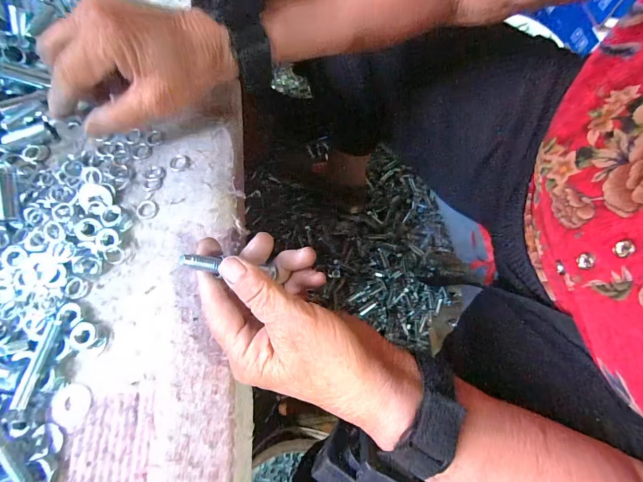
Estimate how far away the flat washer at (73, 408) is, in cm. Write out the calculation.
Edge pixels: (71, 383), (71, 433)
True size ≈ 3.1 cm
Size in the image = 433 − 383 = 50 px
Focal length ≈ 330 px
Depth = focal length × true size ÷ size in the image = 330 × 3.1 ÷ 50 = 20.5 cm
